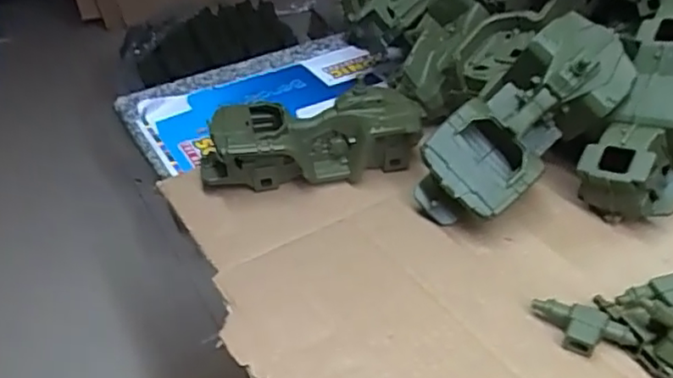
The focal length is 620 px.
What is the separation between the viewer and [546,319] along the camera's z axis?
0.406 meters

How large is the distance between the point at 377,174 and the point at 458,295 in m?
0.147

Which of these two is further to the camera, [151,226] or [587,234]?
[151,226]

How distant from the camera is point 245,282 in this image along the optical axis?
457 millimetres

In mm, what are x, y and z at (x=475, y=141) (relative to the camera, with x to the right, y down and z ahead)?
(103, -35, 468)

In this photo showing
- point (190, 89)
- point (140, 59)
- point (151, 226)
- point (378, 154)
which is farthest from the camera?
point (140, 59)

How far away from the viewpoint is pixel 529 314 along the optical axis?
41.2cm

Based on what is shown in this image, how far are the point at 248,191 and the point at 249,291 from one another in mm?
108

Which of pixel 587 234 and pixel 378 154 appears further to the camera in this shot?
pixel 378 154

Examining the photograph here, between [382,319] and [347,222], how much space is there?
0.354 feet

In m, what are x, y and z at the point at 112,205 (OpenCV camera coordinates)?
(-0.679, 0.051, 1.873)

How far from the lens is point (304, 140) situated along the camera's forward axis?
1.713 ft

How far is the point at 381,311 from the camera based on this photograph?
1.376 feet

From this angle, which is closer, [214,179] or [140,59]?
[214,179]

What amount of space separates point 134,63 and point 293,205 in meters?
1.685

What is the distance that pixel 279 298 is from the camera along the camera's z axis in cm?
43.9

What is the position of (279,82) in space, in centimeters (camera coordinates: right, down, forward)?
(-6.4, -11.7, 69.6)

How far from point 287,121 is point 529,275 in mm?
225

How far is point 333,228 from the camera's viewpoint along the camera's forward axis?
1.624 feet

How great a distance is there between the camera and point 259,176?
0.520 metres

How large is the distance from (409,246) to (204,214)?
17.0 centimetres

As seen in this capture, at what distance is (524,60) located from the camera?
48.2 centimetres

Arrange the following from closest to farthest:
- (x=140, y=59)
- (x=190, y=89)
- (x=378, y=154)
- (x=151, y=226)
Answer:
(x=378, y=154)
(x=190, y=89)
(x=151, y=226)
(x=140, y=59)
